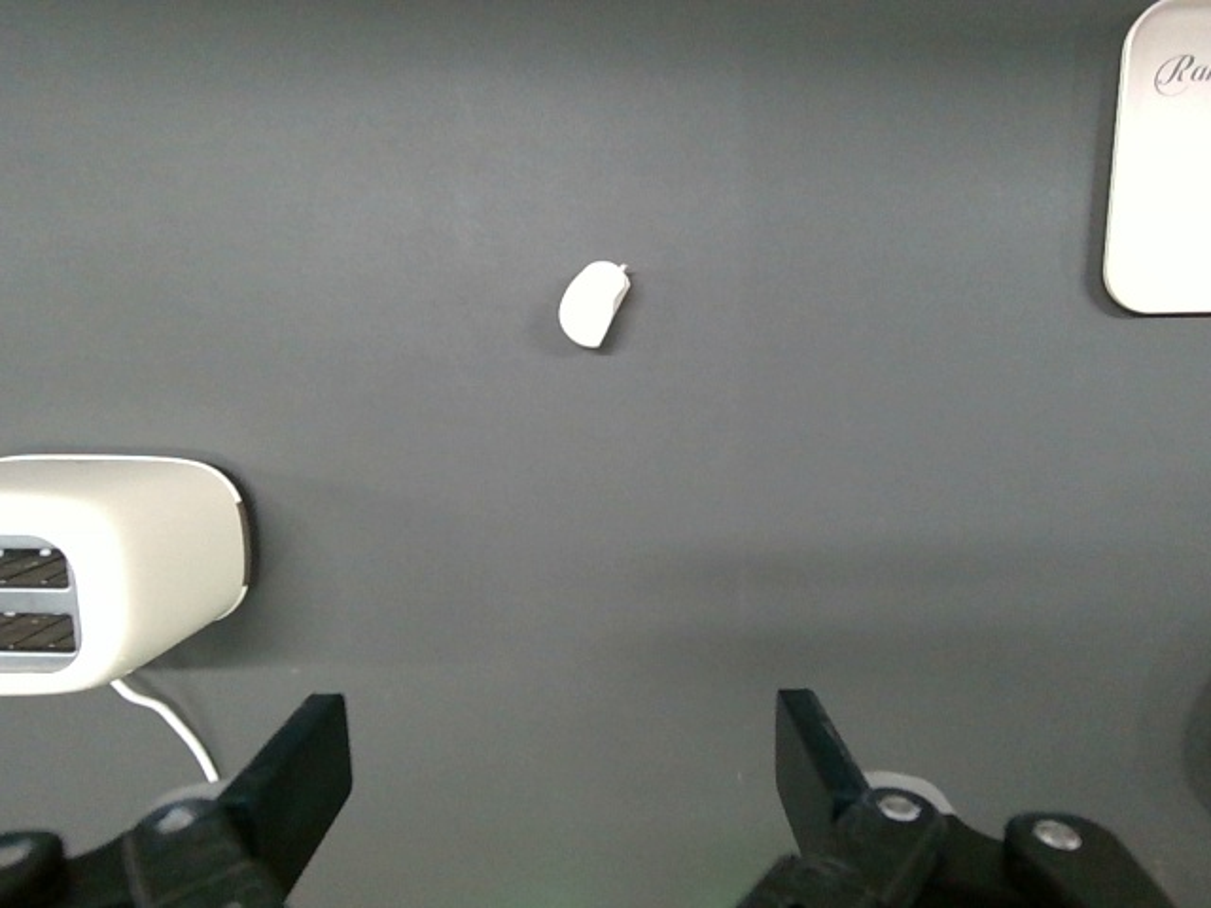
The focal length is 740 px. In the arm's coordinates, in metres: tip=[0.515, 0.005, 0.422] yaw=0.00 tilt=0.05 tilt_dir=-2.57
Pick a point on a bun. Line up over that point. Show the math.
Bun: pixel (593, 305)
Going straight down, the gripper lands at: (620, 479)
Error right in the picture ≈ -0.017 m
Error up in the picture ≈ 0.134 m
Picture right, in the arm's axes = (cos(yaw), sin(yaw)) = (cos(0.00), sin(0.00)) = (1.000, 0.000)
Picture up, in the arm's axes = (-sin(yaw), cos(yaw)) = (0.000, 1.000)
Move = error right · picture right + error up · picture up = -0.017 · (1.000, 0.000) + 0.134 · (0.000, 1.000) = (-0.017, 0.134) m
New position = tip + move = (0.515, 0.005) + (-0.017, 0.134) = (0.498, 0.139) m
Distance to move = √((-0.017)² + 0.134²) = 0.135 m
Lined up before the move (within 0.02 m)? 0.135 ≥ 0.02, so no
